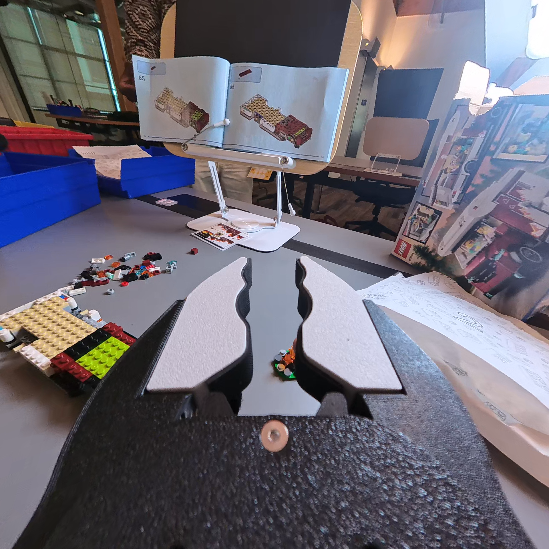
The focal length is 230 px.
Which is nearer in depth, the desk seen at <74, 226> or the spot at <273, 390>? The spot at <273, 390>.
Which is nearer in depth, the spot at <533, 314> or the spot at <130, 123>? The spot at <533, 314>.
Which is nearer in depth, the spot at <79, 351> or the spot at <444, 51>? The spot at <79, 351>.
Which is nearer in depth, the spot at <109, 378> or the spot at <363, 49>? The spot at <109, 378>.
